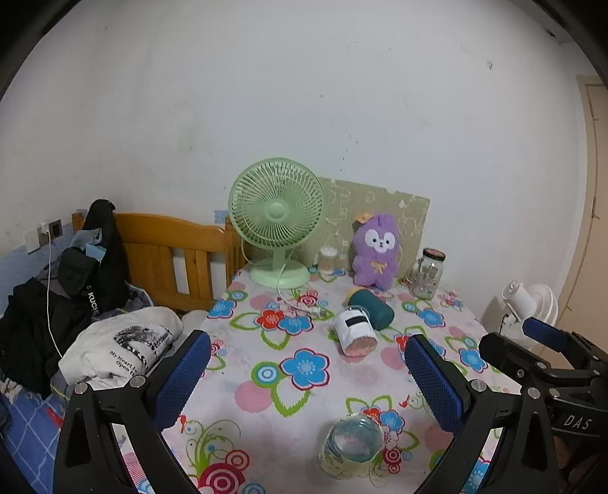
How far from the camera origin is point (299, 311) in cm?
52.1

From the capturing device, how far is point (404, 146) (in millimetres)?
599

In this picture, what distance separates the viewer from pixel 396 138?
591 millimetres

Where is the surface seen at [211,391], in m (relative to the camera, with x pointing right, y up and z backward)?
(-0.140, -0.188, -0.291)

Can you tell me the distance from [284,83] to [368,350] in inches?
29.00

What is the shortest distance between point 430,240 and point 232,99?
0.787 m

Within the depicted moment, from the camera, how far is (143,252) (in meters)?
0.736

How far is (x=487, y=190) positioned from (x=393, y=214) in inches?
15.55

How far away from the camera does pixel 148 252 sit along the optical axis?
2.419 feet

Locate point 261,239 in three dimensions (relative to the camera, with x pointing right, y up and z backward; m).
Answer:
(-0.103, 0.059, -0.526)

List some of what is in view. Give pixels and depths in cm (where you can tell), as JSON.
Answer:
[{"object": "flowered tablecloth", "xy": [266, 388], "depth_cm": 31.8}, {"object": "green desk fan", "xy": [277, 224], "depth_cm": 50.1}, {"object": "clear glass cup", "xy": [352, 448]}]

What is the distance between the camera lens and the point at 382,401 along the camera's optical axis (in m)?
0.307

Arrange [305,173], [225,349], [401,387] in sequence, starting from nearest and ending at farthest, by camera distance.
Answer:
[401,387], [225,349], [305,173]

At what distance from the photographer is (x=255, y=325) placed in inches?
17.96

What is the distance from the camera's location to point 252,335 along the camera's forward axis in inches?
16.72

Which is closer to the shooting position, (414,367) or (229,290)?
(414,367)

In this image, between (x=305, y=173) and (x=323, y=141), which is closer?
(x=305, y=173)
